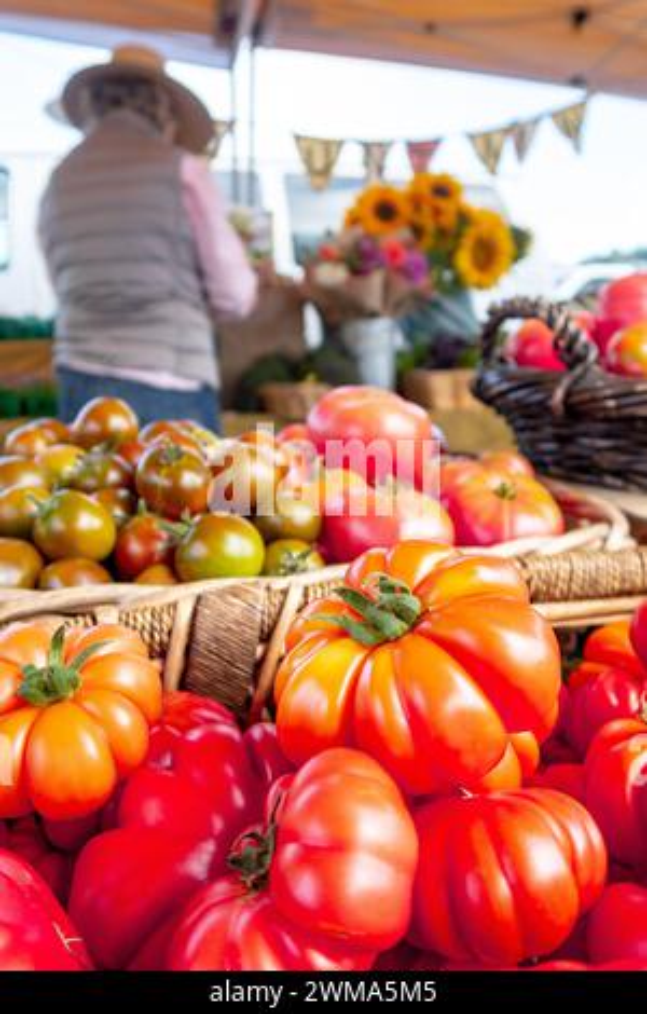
Q: Say the depth of the yellow-green tomato at x=218, y=549. Measure in centimeters.
A: 74.0 cm.
Q: How wide does the yellow-green tomato at x=218, y=549 measure in centimeters?
A: 4.6 cm or so.
Q: I need the width of the ribbed beefsteak tomato at x=421, y=669. Measure in centimeters.
A: Looks like 10.8 cm.
Q: At what distance from the camera does the ribbed beefsteak tomato at x=421, y=669 appear in centimeters?
A: The depth is 59.9 cm.
